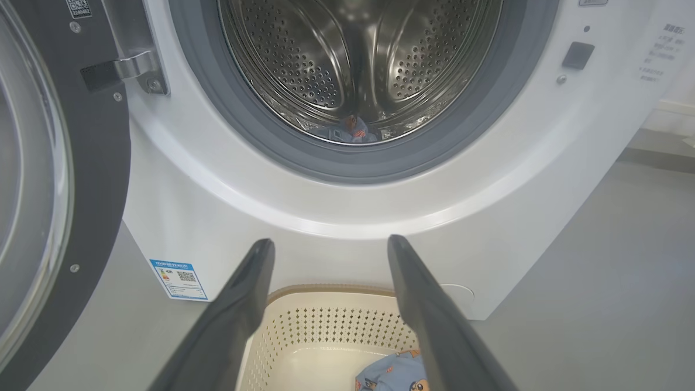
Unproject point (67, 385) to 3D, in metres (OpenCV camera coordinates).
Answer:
(-0.410, 0.279, 0.385)

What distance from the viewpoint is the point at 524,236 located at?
384mm

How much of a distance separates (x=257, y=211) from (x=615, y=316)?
0.735m

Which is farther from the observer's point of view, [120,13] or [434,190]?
[434,190]

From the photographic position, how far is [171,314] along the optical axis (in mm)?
487

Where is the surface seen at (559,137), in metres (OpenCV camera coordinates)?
(0.218, -0.059, 0.295)

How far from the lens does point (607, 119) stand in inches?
10.90

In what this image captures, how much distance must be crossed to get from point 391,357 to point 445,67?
0.517 meters

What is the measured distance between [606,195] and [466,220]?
2.985 feet

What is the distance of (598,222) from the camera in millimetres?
823

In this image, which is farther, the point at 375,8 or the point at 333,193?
the point at 375,8

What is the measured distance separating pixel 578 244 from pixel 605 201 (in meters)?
0.303

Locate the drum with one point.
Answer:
(316,64)

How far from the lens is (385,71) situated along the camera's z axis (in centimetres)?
56.6

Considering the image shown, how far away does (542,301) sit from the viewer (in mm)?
596

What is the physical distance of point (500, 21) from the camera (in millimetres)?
257

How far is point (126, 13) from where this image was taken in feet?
0.714

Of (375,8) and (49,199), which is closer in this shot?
(49,199)
